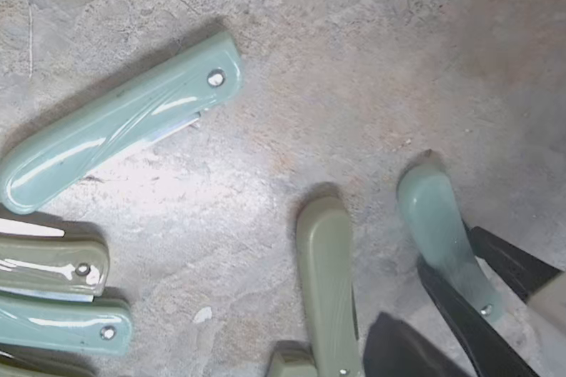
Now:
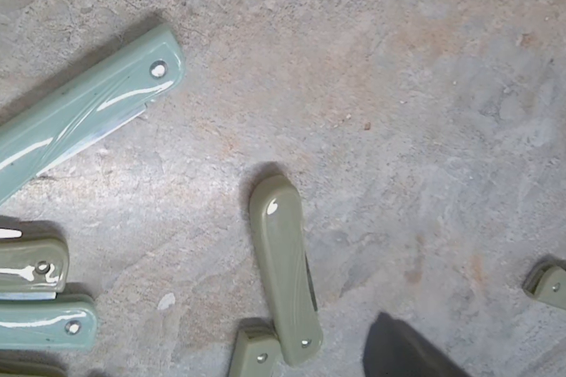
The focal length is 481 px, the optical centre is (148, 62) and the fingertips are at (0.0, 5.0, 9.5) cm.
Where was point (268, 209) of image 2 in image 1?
[317, 231]
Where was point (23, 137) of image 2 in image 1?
[75, 136]
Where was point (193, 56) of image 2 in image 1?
[251, 66]
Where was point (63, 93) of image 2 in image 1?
[118, 95]
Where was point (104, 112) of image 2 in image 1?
[157, 117]
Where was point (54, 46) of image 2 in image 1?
[111, 47]
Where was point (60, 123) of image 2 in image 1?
[112, 125]
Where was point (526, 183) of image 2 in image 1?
out of view
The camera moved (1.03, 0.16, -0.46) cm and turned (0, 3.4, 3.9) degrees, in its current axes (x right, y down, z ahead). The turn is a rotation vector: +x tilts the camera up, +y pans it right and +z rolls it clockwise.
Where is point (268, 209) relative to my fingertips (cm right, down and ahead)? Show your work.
Match in image 1: (317, 231)
Lens distortion: small
Without the rotation = (317, 231) rotated by (0, -3.4, -3.9) degrees = (296, 217)
Parallax in x = 296 − 268 = 28 px
Pixels from centre = 296 − 148 = 148 px
Depth = (focal length × move right − pixels from centre × move ahead) ÷ parallax = (481 × 1.03 − 148 × (-0.46)) ÷ 28 = (495.43 − (-68.08)) ÷ 28 = 563.51 ÷ 28 = 20.1 cm
Right of the camera ≈ 5.0 cm
Down from the camera ≈ 5.8 cm
From the fingertips = (right, down, depth) − fingertips = (5.0, 5.8, 20.1) − (0.0, 5.0, 9.5) = (5.0, 0.8, 10.6) cm
If I closed now, would that point be between the fingertips? no
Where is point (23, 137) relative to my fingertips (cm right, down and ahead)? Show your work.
Match in image 1: (75, 136)
Lens distortion: small
Without the rotation = (75, 136) rotated by (0, -3.4, -3.9) degrees = (51, 143)
Parallax in x = 51 − 23 = 28 px
Pixels from centre = 51 − 148 = -97 px
Depth = (focal length × move right − pixels from centre × move ahead) ÷ parallax = (481 × 1.03 − (-97) × (-0.46)) ÷ 28 = (495.43 − 44.62) ÷ 28 = 450.81 ÷ 28 = 16.1 cm
Right of the camera ≈ -4.2 cm
Down from the camera ≈ 2.3 cm
From the fingertips = (right, down, depth) − fingertips = (-4.2, 2.3, 16.1) − (0.0, 5.0, 9.5) = (-4.2, -2.7, 6.6) cm
If I closed now, would that point be between the fingertips? no
